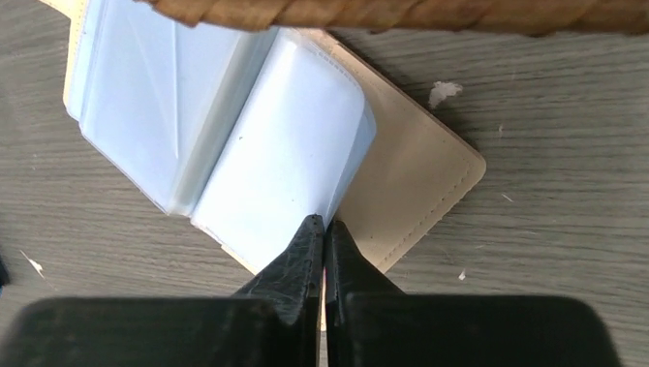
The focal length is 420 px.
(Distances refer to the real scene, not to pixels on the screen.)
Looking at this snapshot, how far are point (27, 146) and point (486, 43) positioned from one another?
0.773 ft

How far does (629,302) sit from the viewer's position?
0.401 ft

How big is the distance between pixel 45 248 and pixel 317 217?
0.207 m

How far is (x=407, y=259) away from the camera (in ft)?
0.494

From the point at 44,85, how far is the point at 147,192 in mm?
81

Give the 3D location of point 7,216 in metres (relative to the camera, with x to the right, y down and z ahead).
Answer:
(-0.200, 0.021, 0.266)

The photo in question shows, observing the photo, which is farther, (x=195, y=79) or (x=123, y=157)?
(x=123, y=157)

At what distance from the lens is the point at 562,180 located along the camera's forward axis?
11.8cm

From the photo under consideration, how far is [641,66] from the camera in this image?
0.332ft

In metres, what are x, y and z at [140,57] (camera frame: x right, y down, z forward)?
(-0.067, -0.046, 0.154)

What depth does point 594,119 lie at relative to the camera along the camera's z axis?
0.360 ft

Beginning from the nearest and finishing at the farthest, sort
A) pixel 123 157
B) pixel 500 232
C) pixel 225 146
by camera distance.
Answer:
pixel 500 232, pixel 225 146, pixel 123 157

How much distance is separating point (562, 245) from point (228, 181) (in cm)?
11.7

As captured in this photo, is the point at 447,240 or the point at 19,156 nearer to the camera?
the point at 447,240

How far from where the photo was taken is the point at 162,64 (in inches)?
5.93

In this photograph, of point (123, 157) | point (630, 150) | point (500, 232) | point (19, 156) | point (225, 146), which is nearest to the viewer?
point (630, 150)

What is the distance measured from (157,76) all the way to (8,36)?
4.21 inches

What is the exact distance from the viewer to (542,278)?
13.1 cm

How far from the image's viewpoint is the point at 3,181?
0.830ft

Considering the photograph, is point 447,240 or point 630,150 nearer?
point 630,150

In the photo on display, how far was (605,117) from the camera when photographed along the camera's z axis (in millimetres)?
108

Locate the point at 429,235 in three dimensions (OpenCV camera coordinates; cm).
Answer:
(3.6, 1.8, 14.3)

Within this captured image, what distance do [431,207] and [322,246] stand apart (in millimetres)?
40
